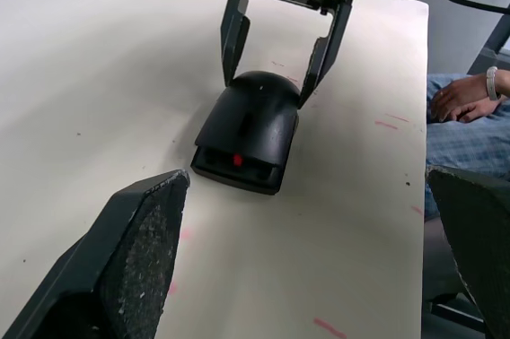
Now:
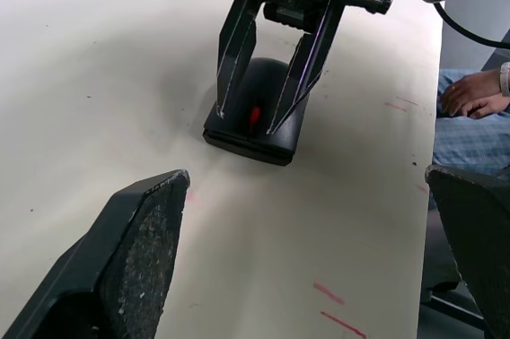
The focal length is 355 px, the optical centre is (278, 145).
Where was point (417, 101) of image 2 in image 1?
[407, 118]
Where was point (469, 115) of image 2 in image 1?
[458, 119]
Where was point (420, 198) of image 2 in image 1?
[415, 218]
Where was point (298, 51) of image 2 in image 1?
moved
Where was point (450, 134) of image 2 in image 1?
[441, 140]
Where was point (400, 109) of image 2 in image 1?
[390, 127]
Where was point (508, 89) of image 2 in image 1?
[495, 93]
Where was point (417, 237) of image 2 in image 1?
[414, 261]
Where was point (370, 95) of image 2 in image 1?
[360, 113]
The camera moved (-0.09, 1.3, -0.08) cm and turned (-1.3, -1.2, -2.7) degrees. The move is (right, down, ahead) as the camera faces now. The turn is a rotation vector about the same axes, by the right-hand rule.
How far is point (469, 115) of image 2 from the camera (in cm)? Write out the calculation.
In image 1: (458, 119)
Lens distortion: small
Corrected for the turn = (458, 119) rotated by (1.3, 1.2, 2.7) degrees = (469, 119)
Parallax in y = 119 - 115 = 4 px, too small to triangulate
Depth ~ 89.2 cm
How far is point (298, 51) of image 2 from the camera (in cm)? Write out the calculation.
In image 1: it moved, so can't triangulate
Depth ~ 18.4 cm
